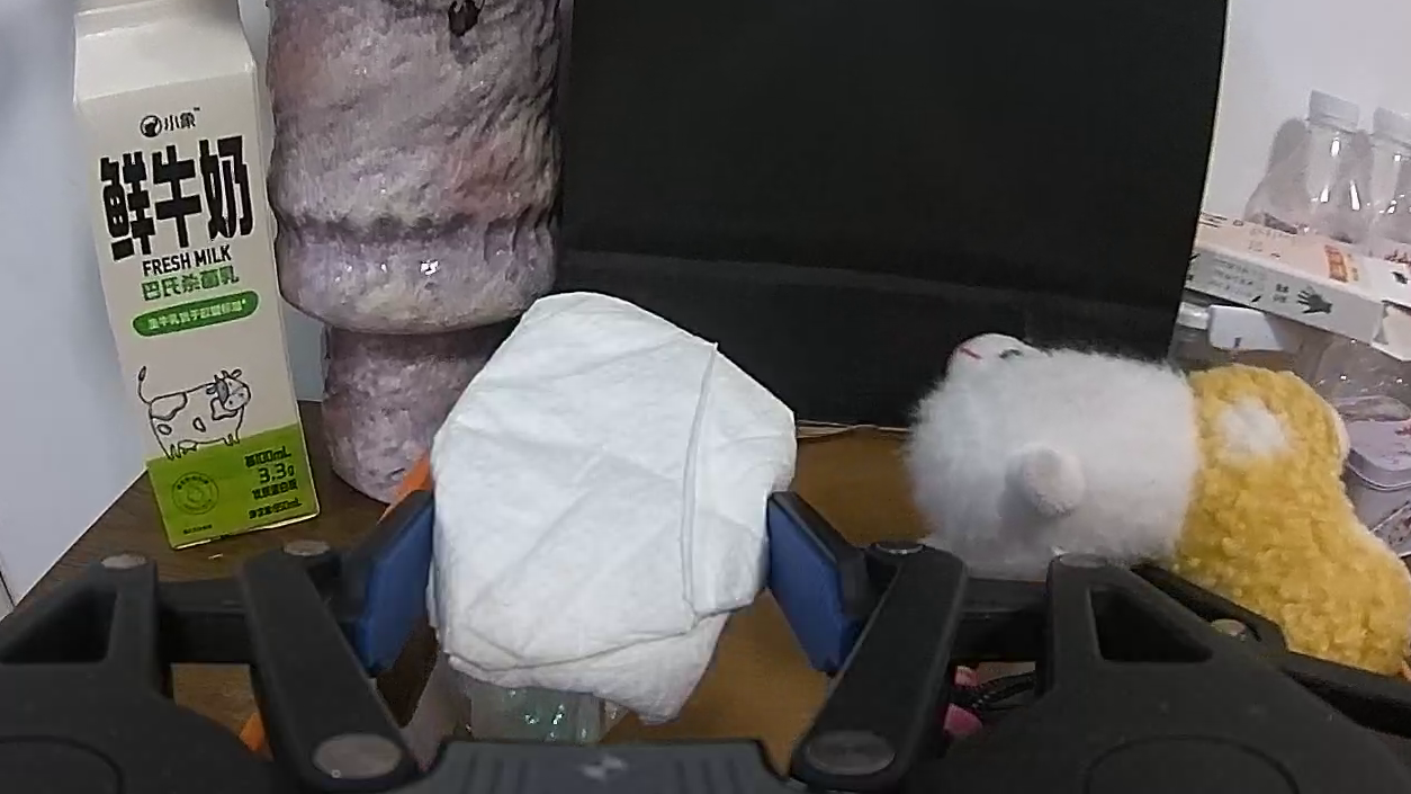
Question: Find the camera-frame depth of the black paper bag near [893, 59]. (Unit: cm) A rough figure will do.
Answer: 28 cm.

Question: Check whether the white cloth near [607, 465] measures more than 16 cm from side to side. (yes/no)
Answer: No.

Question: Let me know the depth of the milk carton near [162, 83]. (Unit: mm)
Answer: 272 mm.

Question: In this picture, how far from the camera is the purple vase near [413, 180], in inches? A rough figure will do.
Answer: 12 in.

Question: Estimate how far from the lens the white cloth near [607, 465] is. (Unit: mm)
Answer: 155 mm.

